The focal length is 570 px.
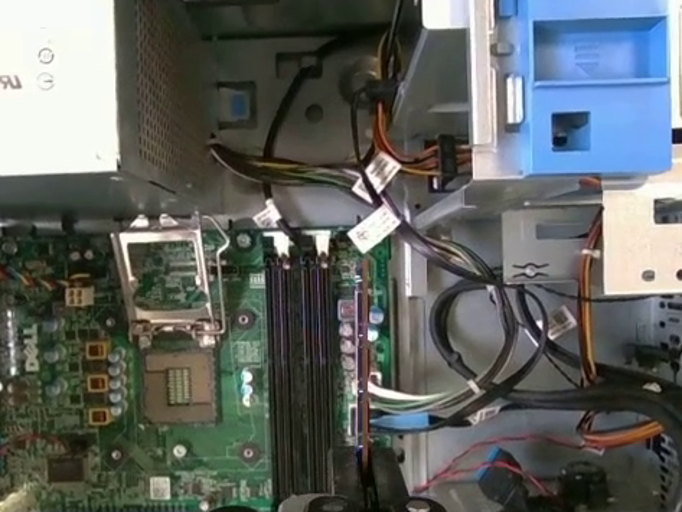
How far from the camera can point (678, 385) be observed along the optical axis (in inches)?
10.84

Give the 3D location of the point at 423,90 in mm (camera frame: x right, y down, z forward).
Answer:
(32, -66, 231)

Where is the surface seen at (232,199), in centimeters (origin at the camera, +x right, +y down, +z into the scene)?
(-6.2, -3.2, 32.4)

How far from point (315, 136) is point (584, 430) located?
8.57 inches

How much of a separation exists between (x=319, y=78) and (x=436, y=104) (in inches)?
3.78

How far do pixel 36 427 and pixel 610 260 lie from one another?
30.6cm

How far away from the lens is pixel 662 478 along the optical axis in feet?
1.043

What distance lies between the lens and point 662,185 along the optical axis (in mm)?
169

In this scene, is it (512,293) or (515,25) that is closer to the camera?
(515,25)

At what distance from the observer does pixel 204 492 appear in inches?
12.27

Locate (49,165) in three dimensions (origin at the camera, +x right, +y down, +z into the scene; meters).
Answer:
(-0.088, -0.027, 0.171)

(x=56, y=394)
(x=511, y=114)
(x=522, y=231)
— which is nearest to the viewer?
(x=511, y=114)

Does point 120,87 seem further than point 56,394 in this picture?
No

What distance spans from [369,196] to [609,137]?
0.444 feet

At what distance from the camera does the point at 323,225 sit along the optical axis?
0.323 meters

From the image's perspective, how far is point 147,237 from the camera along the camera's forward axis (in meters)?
0.292

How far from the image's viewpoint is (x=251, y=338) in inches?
12.33

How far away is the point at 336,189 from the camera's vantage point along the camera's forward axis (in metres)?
0.324

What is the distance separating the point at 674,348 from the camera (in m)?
0.306

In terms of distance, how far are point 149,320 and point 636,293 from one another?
0.239m

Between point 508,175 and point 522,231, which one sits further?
point 522,231

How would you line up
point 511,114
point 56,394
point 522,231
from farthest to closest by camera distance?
1. point 56,394
2. point 522,231
3. point 511,114

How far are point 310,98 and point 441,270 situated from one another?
0.400 ft
